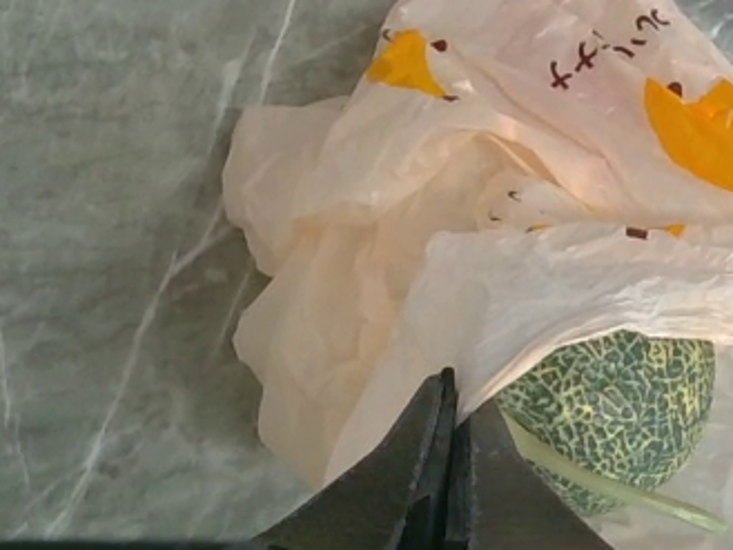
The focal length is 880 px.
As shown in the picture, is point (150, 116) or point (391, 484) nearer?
point (391, 484)

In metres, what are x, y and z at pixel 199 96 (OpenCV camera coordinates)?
(-0.056, -0.061, 0.312)

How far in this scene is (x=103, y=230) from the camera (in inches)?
12.02

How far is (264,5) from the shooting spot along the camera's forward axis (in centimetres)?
31.7

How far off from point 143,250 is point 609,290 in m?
0.207

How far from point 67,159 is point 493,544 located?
0.810 ft

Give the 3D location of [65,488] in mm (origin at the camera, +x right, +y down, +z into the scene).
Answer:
(-104, 75, 320)

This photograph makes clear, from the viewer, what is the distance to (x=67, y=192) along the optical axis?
0.296 metres

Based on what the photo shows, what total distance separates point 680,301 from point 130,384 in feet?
0.743

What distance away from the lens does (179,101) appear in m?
0.309

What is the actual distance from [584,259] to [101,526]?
245 mm

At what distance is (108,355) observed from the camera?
31.7 cm

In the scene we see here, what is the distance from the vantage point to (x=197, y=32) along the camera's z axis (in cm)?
30.6

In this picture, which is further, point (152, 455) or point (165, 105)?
point (152, 455)

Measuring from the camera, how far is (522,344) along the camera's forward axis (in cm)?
13.6

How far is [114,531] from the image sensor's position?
334 mm

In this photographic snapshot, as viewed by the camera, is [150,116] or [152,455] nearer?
[150,116]
